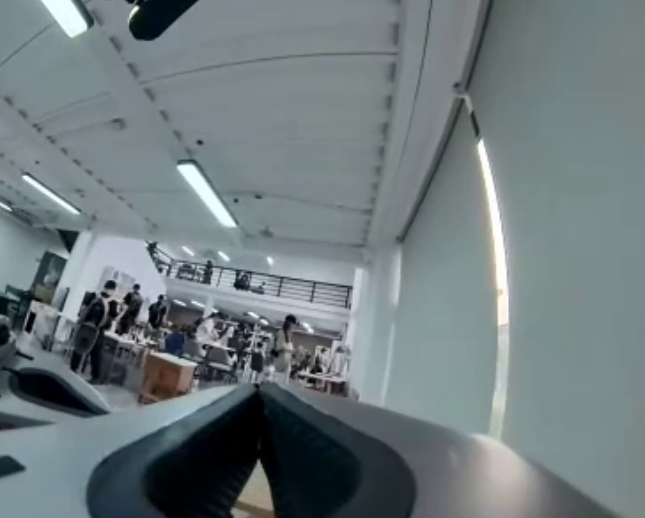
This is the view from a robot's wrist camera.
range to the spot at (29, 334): 3.0 m
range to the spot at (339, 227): 3.4 m
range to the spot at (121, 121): 1.8 m
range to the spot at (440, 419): 1.1 m
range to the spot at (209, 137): 2.1 m
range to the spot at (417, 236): 2.2 m
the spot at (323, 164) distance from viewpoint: 2.3 m
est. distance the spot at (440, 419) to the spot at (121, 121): 3.2 m
